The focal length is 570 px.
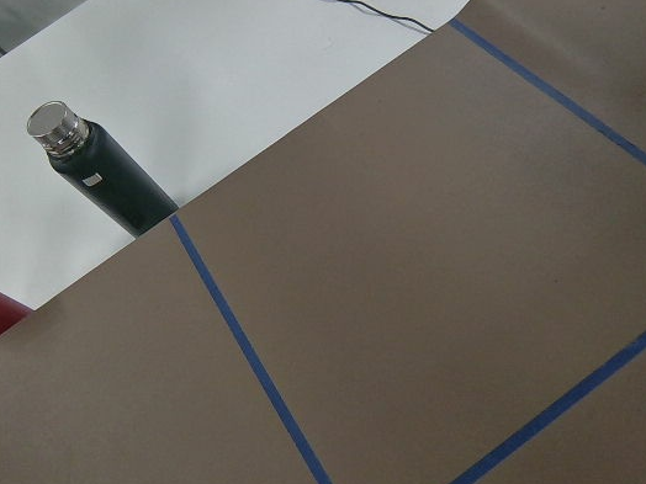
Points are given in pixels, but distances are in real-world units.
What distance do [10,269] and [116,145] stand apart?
30.8 centimetres

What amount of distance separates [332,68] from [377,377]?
1.647 feet

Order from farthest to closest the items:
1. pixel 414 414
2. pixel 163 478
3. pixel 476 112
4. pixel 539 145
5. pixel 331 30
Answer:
pixel 331 30, pixel 476 112, pixel 539 145, pixel 163 478, pixel 414 414

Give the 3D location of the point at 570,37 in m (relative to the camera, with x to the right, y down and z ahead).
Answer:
(0.268, -0.222, 0.613)

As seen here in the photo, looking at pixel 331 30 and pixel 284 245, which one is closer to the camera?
pixel 284 245

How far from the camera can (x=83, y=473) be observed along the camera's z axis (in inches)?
21.10

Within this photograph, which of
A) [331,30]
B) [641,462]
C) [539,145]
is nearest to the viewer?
[641,462]

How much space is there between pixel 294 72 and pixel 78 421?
55.5 cm

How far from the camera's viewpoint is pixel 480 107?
1.977 ft

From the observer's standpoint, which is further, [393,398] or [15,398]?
[15,398]

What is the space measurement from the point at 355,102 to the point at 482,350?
0.317 metres

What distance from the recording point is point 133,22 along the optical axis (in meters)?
1.023

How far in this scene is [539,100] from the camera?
0.587 metres

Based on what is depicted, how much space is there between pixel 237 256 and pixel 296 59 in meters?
0.397

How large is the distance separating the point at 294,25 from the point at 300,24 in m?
0.010

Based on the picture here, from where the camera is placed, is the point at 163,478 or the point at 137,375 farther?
the point at 137,375

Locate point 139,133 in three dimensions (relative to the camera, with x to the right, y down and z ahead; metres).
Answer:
(-0.282, -0.167, 0.881)

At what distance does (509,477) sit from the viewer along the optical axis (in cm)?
43.8

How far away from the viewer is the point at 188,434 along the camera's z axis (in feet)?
1.724

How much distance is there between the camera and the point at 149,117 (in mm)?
892

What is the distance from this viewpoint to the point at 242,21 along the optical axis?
943 mm

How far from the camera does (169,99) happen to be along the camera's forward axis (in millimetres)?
900

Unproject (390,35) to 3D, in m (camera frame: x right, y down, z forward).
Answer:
(0.099, -0.305, 0.837)
